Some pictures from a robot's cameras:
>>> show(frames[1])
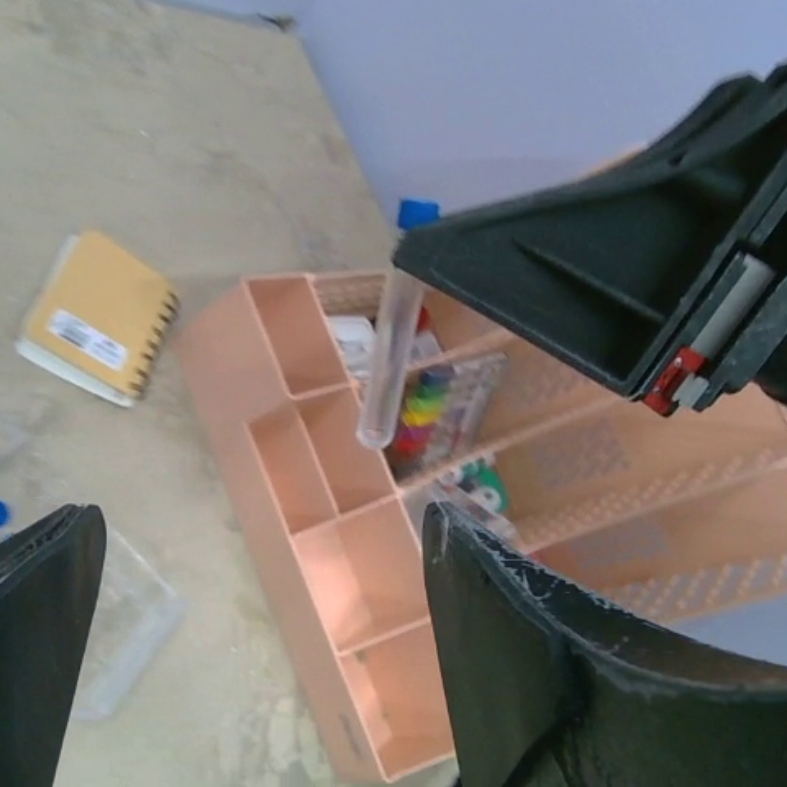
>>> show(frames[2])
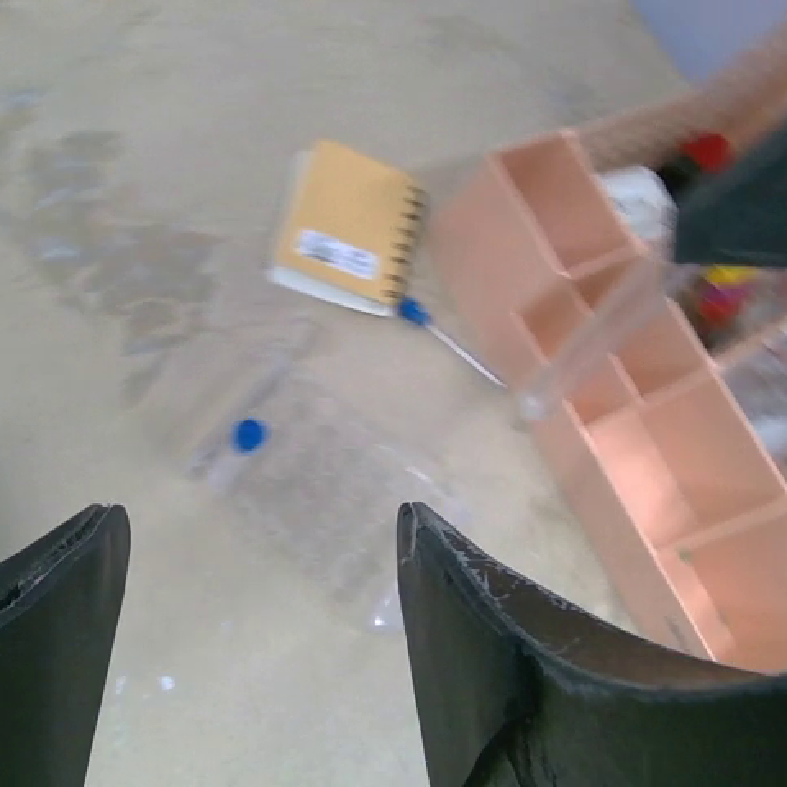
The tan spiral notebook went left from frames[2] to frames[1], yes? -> Yes.
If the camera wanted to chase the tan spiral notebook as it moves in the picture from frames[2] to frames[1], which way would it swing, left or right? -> Left.
